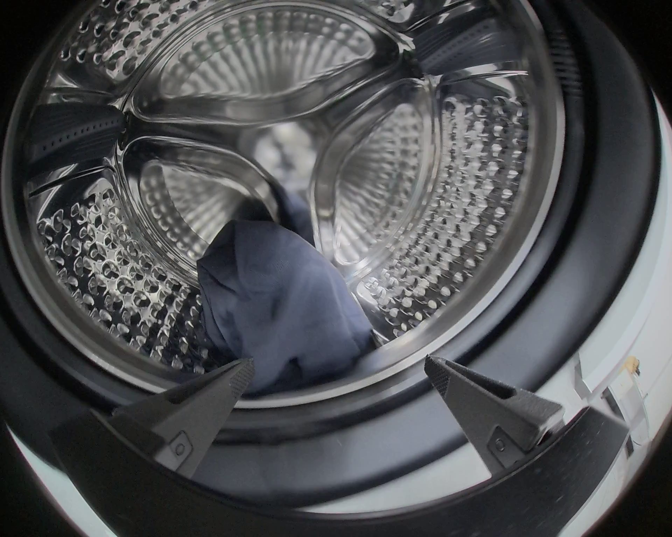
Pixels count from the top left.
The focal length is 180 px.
Measure point (429, 241) to the steel drum near (447, 210), straight line. Give it in centimeters.
Around 5.8 cm.
How far does point (275, 143) sit from the dark blue garment near (280, 301) (centimeters)?
Roughly 18.5 cm.
Let me know the depth of point (212, 202). Give it in centimeters.
I'd estimate 21.3 cm.
Going by depth from the camera, is point (419, 210) the nearer one relative to the dark blue garment near (280, 301)? Answer yes or no.
No
What depth would a depth sensor at the camera report for the steel drum near (447, 210) (centimeters)?
Looks like 25.3 cm.
what is distance of point (275, 143) to the camera
Give it in centimeters.
Close to 18.6 cm.
Judge whether point (301, 343) lies more than 35 cm away from the camera. Answer yes or no.
No
Depth reading at point (429, 241) (centimeters)?
I'd estimate 28.0 cm.
